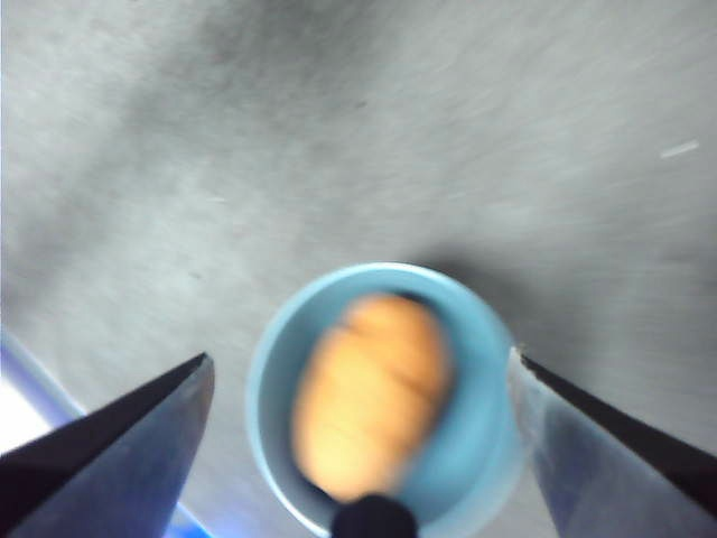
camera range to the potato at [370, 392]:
21.5 cm.
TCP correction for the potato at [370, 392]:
0.1 cm to the right, then 5.5 cm down.
